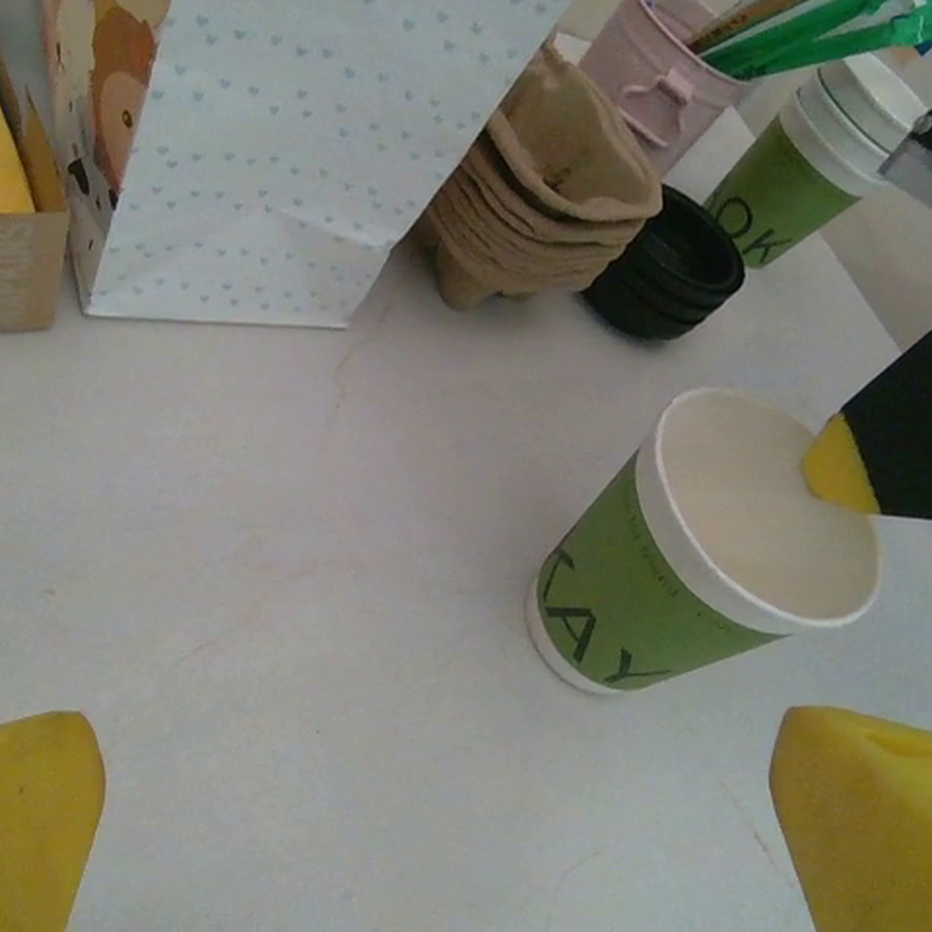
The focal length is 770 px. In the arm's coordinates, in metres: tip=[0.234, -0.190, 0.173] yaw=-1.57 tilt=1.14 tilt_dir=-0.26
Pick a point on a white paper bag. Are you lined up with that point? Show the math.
White paper bag: pixel (255, 146)
Going straight down, the gripper lands at: (153, 890)
Offset right in the picture: about -0.029 m (measured in the arm's xy plane; from this camera angle, the point appears right of the landing spot)
Offset up in the picture: about 0.201 m
Picture right, in the arm's axes = (cos(yaw), sin(yaw)) = (cos(-1.57), sin(-1.57)) = (0.001, -1.000)
Picture up, in the arm's axes = (-sin(yaw), cos(yaw)) = (1.000, 0.001)
Move = offset right * picture right + offset up * picture up = -0.029 * (0.001, -1.000) + 0.201 * (1.000, 0.001) = (0.201, 0.029) m
Goal = tip + move = (0.234, -0.190) + (0.201, 0.029) = (0.435, -0.161) m
Distance to move = sqrt(0.201^2 + 0.029^2) = 0.203 m
Lined up (within 0.02 m)? 0.203 >= 0.02, so no
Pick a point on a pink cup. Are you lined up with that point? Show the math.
Pink cup: pixel (668, 96)
Going straight down, the gripper lands at: (153, 890)
Offset right in the picture: about 0.184 m
Offset up in the picture: about 0.395 m
Picture right, in the arm's axes = (cos(yaw), sin(yaw)) = (cos(-1.57), sin(-1.57)) = (0.001, -1.000)
Picture up, in the arm's axes = (-sin(yaw), cos(yaw)) = (1.000, 0.001)
Move = offset right * picture right + offset up * picture up = 0.184 * (0.001, -1.000) + 0.395 * (1.000, 0.001) = (0.395, -0.184) m
Goal = tip + move = (0.234, -0.190) + (0.395, -0.184) = (0.629, -0.374) m
Distance to move = sqrt(0.395^2 + (-0.184)^2) = 0.436 m
Lined up (within 0.02 m)? 0.436 >= 0.02, so no
